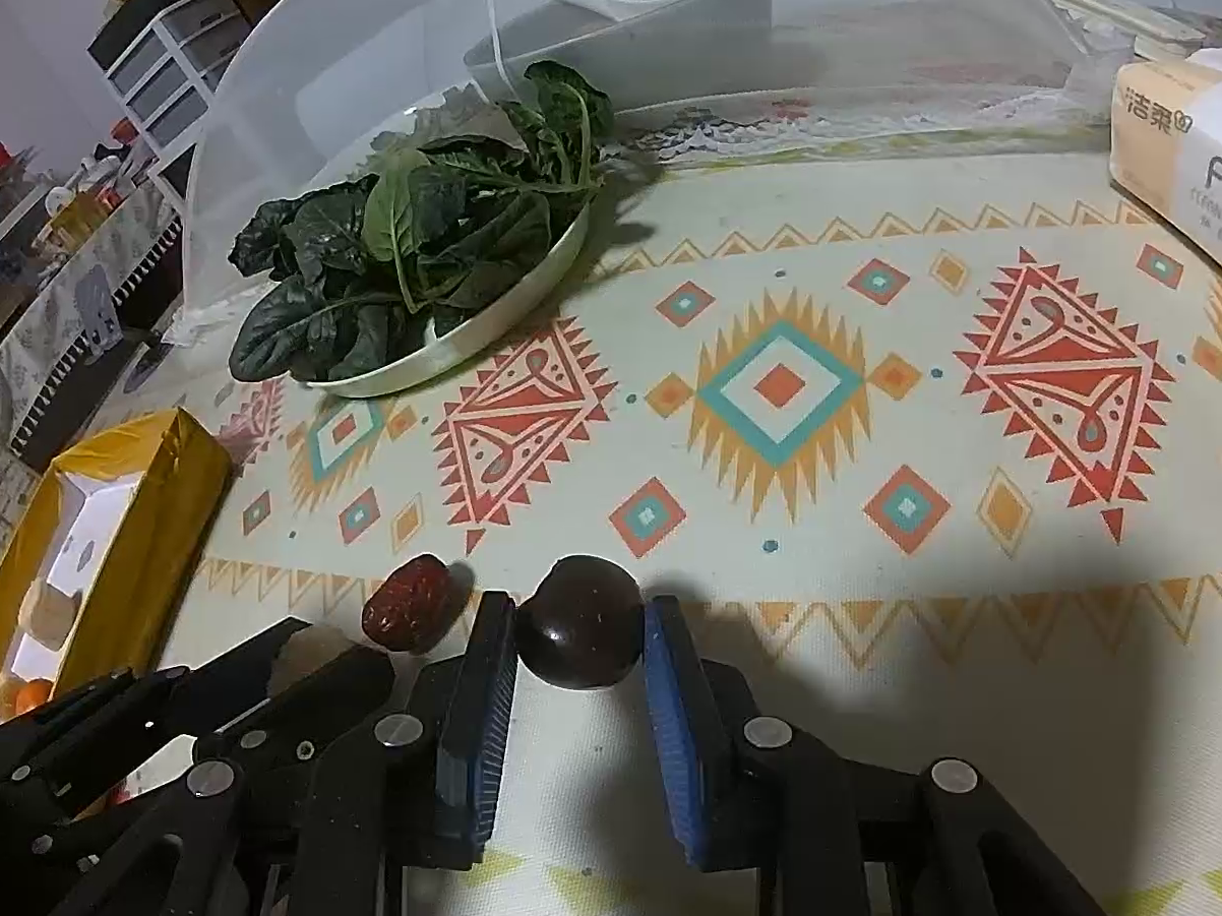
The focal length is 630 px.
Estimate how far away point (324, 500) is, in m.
0.24
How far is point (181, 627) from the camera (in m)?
0.23
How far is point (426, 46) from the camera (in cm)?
39.3
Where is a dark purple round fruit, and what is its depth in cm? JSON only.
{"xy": [583, 635], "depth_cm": 11.5}
